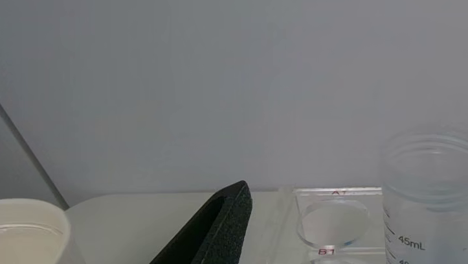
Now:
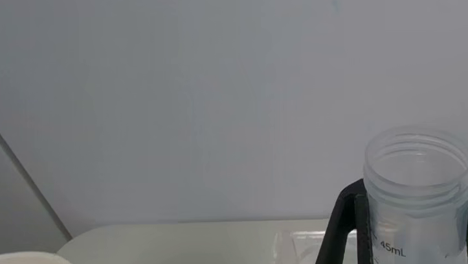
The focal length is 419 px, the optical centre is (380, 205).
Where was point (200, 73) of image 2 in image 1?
[197, 22]
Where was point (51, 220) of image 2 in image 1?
[48, 188]
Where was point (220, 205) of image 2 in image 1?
[221, 169]
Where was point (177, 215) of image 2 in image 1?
[178, 181]
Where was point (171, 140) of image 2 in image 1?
[169, 98]
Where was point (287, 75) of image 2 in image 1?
[290, 22]
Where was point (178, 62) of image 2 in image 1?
[173, 10]
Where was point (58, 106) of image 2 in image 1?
[49, 61]
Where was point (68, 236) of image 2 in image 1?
[65, 206]
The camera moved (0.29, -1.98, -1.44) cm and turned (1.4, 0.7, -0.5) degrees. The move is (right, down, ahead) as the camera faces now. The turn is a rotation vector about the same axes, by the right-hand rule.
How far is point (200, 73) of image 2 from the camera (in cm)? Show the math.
Same point in image 1: (197, 22)
Lens distortion: small
Corrected for the turn = (197, 22) rotated by (-1.4, -0.7, 0.5) degrees = (194, 32)
Disparity in y = 32 - 73 = -41 px
Pixels from centre = 32 - 205 = -173 px
Depth = (focal length × move down - pixels from centre × move ahead) / disparity = (419 × (-1.98) - (-173) × (-1.44)) / (-41) = (-829.62 - 249.12) / (-41) = -1078.74 / (-41) = 26.3 cm
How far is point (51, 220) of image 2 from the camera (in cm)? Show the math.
Same point in image 1: (48, 188)
Lens distortion: too large to triangulate
Depth by eye ≈ 34.3 cm
